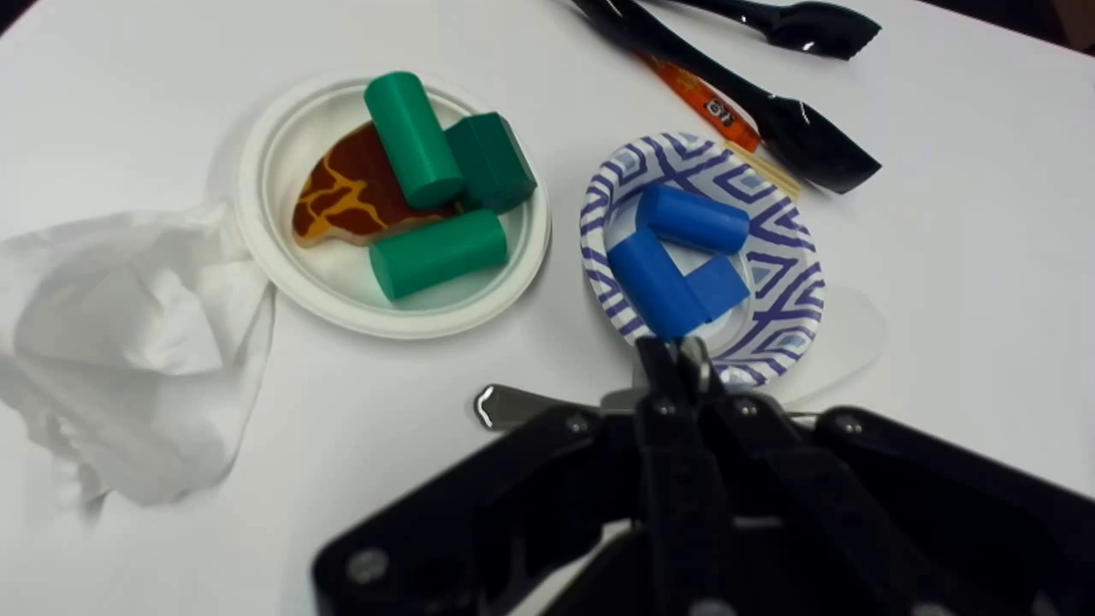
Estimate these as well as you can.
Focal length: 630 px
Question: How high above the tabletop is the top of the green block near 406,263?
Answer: 30 millimetres

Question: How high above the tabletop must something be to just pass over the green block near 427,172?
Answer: 43 millimetres

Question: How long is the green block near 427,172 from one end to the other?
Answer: 66 millimetres

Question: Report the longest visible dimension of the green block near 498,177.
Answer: 48 millimetres

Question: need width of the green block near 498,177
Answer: 31 millimetres

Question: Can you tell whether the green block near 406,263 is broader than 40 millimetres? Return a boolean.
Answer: false

